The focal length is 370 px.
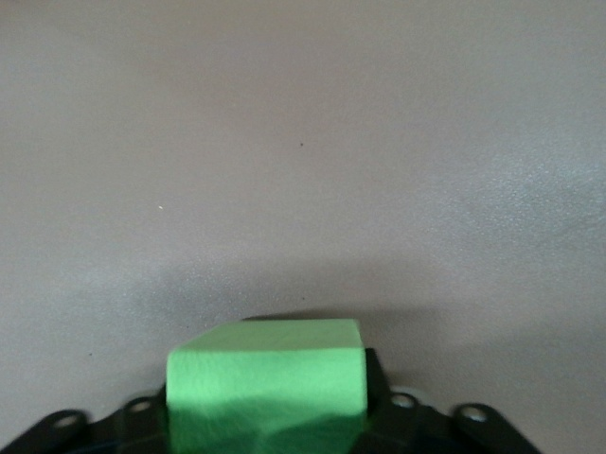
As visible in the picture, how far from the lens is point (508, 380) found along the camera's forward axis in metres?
0.152

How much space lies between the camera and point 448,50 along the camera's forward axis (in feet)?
0.547

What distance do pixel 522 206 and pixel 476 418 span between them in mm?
95

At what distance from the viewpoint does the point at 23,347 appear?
0.668 ft

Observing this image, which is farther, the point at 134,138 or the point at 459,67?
the point at 134,138

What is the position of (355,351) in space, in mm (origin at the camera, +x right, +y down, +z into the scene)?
(15, 36, 108)

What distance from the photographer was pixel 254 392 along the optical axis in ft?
0.353

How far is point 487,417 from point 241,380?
7.0 centimetres

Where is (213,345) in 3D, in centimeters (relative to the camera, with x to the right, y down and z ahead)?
(-3.0, 3.8, 11.9)

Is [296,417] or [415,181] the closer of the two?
[296,417]

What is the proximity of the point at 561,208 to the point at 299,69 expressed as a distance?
0.134 m

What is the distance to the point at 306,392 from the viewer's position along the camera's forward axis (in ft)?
0.350

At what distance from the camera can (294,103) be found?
18.0 cm

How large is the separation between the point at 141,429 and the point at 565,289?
163mm

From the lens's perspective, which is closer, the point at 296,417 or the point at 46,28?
the point at 296,417

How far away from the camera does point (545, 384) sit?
149mm

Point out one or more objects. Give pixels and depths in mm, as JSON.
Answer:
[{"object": "green block", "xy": [267, 388], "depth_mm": 107}]

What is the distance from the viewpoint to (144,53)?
200 mm
